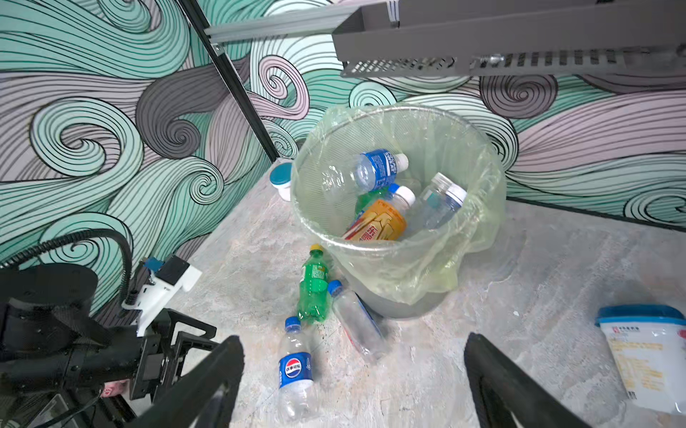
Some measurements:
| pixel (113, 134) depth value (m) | 0.547 |
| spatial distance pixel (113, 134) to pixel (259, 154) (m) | 0.410 |
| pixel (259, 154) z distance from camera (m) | 0.905 |
